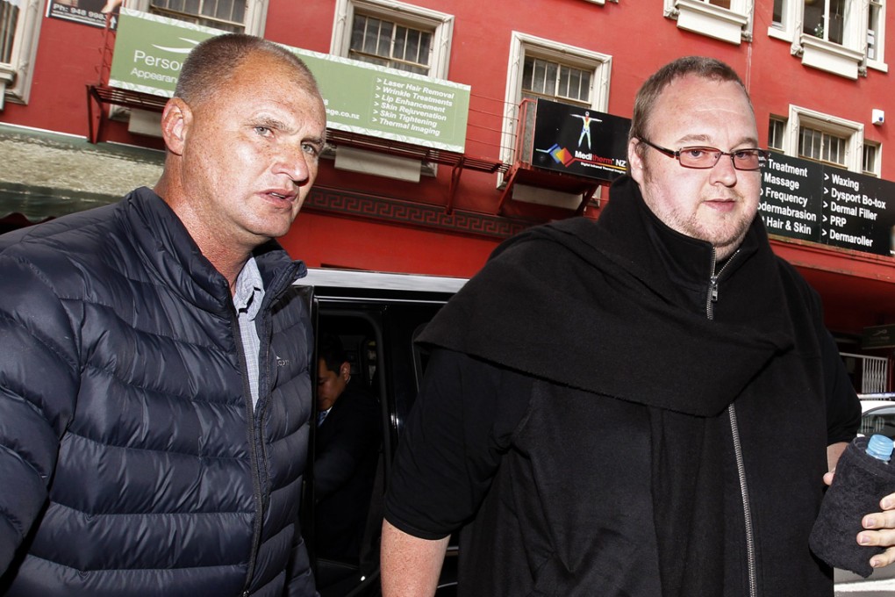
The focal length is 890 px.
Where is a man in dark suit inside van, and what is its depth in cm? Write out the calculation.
Location: (343, 454)
Edge pixels: (336, 335), (343, 561)
Size in the image = sqrt((343 - 336)**2 + (561 - 335)**2) = 226 px
Actual size ~ 105.7 cm
Distance = focal length * actual size / size in the image = 890 * 105.7 / 226 = 416.3 cm
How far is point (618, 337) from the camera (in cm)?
298.2
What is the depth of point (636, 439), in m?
2.93
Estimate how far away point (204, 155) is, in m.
3.07
